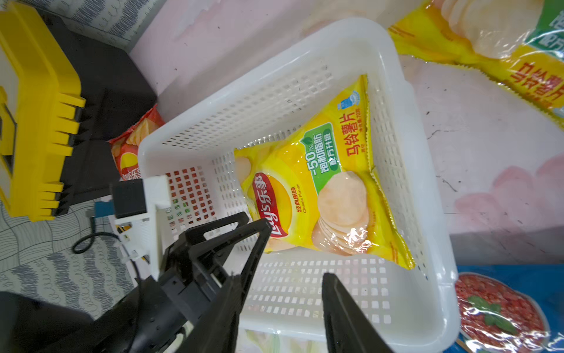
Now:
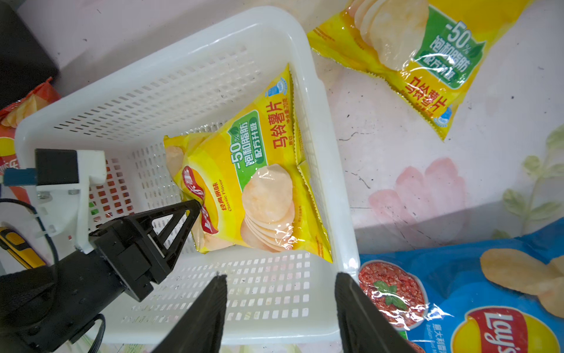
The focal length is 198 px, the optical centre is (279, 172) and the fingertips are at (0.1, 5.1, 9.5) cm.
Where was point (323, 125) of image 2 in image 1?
[411, 130]
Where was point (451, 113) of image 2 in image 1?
out of view
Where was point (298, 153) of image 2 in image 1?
[371, 161]
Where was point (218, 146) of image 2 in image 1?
[293, 155]
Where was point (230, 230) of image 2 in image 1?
[302, 232]
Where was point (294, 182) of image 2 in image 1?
[368, 188]
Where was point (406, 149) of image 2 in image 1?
[508, 146]
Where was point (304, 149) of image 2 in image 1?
[377, 156]
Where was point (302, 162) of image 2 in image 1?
[374, 168]
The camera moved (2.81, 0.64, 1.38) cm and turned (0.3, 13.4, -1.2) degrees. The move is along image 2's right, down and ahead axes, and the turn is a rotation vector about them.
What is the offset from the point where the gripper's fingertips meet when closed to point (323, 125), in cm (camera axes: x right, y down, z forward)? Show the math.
Match in image 1: (411, 130)
Lens distortion: small
Corrected for the turn = (411, 130) rotated by (-0.3, -13.4, 1.2) degrees = (353, 138)
Shift in x = 353 − 323 = 30 px
Pixels from centre = 353 − 279 = 74 px
Depth = (focal length × move right − pixels from centre × move ahead) ÷ shift = (198 × 2.81 − 74 × 1.38) ÷ 30 = (556.38 − 102.12) ÷ 30 = 454.26 ÷ 30 = 15.1 cm
Right of the camera ≈ 3.4 cm
Down from the camera ≈ -3.3 cm
From the fingertips = (right, down, depth) − fingertips = (3.4, -3.3, 15.1) − (0.1, 5.1, 9.5) = (3.3, -8.4, 5.6) cm
Between the fingers? no
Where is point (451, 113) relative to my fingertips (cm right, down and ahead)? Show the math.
Match in image 1: out of view, so can't triangulate
Depth ≈ 18.4 cm
Right of the camera ≈ 16.1 cm
Down from the camera ≈ -5.1 cm
From the fingertips = (right, down, depth) − fingertips = (16.1, -5.1, 18.4) − (0.1, 5.1, 9.5) = (16.0, -10.2, 8.9) cm
Between the fingers? no
